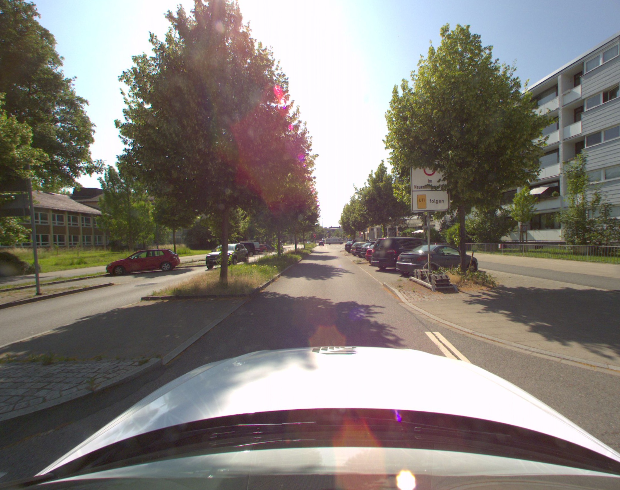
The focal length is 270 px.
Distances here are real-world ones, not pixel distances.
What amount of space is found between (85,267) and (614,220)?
118ft

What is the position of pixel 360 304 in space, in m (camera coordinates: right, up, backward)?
(1.23, -1.40, -6.33)

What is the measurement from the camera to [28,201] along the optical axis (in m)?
9.61

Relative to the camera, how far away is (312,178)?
1013 centimetres

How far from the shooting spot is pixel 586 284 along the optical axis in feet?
22.8

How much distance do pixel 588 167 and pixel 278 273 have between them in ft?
77.9

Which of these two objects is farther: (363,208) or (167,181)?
(363,208)

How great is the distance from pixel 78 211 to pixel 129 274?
50528mm

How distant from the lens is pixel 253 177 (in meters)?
8.20

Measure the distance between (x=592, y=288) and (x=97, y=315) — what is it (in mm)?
11816

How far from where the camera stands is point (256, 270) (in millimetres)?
10290

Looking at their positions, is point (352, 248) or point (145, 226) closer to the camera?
point (352, 248)

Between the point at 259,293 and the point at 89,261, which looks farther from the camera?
the point at 89,261

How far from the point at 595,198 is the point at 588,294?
15297 millimetres

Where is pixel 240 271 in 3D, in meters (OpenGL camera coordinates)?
(-2.50, -0.98, -10.19)

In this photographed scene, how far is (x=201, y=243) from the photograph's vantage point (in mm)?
63803

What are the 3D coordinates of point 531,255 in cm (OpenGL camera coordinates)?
(1379, -65, -1576)

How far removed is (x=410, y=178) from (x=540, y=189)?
2136cm

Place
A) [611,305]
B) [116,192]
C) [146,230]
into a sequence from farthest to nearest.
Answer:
[146,230] > [116,192] > [611,305]

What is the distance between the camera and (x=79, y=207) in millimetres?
61049

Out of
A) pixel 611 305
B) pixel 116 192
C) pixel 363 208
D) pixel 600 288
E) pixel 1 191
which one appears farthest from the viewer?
pixel 116 192

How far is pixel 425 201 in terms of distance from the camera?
8.29m

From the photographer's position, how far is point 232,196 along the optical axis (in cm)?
888
